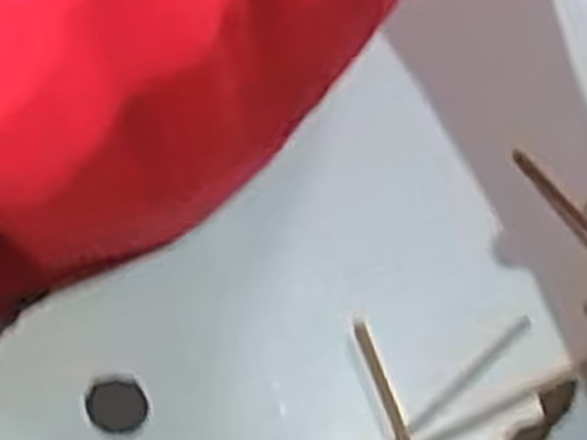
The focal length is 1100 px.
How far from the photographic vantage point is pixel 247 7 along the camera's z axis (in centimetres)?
32.3

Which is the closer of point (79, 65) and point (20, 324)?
point (79, 65)

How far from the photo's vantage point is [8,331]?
442mm

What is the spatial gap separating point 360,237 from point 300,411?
76mm

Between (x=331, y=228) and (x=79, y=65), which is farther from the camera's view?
(x=331, y=228)

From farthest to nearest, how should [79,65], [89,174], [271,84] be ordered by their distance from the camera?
[271,84] → [89,174] → [79,65]

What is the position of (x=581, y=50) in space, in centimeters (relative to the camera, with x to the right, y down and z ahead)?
(12.6, -7.4, 49.1)

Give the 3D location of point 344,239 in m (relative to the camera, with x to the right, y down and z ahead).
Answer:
(0.021, 0.008, 0.461)

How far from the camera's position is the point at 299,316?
1.492ft

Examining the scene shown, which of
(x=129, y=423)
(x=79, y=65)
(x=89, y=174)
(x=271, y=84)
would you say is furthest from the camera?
(x=129, y=423)

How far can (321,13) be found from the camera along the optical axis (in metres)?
0.358

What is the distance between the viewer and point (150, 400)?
0.443m

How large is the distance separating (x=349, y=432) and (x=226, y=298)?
2.90 inches

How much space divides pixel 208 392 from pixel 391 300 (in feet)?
0.275

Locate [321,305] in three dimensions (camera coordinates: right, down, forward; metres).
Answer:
(0.012, 0.035, 0.455)

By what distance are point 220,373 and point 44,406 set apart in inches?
2.84

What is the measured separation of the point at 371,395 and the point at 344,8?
6.40 inches

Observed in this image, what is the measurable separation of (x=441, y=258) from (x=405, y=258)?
0.015 meters

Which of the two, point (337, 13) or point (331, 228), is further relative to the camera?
point (331, 228)

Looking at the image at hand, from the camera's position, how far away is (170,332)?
0.449 m

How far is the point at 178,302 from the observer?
0.452 meters

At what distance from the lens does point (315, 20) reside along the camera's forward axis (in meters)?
0.358

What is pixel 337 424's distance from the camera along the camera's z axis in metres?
0.445
